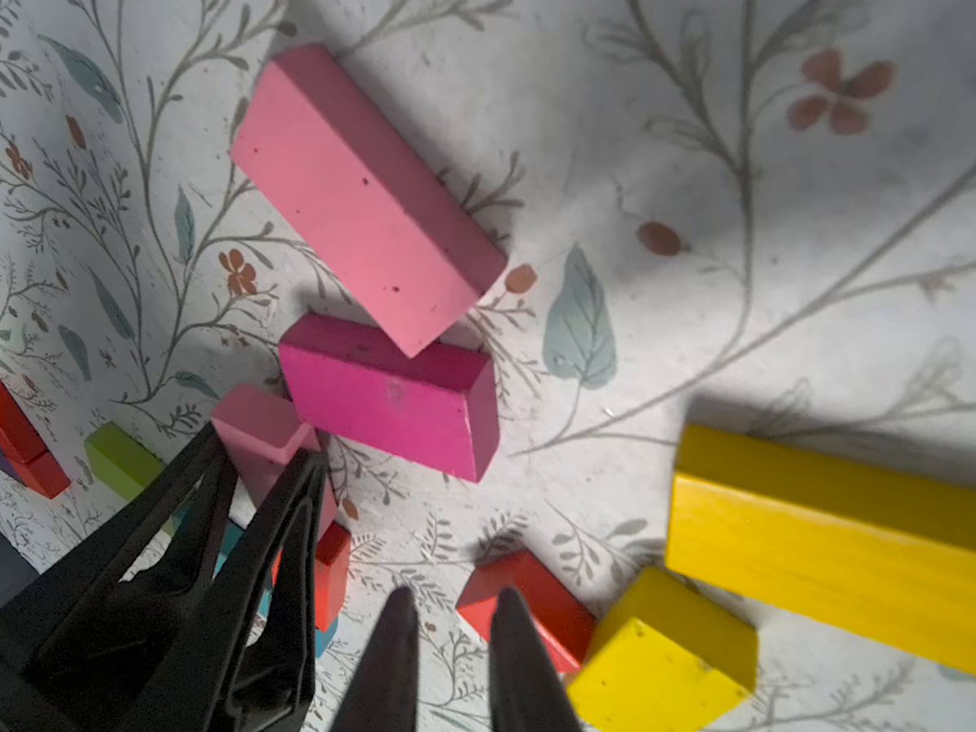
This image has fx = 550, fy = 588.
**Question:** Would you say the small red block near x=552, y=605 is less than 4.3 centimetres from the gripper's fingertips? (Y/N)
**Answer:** N.

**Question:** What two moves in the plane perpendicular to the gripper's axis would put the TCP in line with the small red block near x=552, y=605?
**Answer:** Right 2.7 centimetres; down 6.1 centimetres.

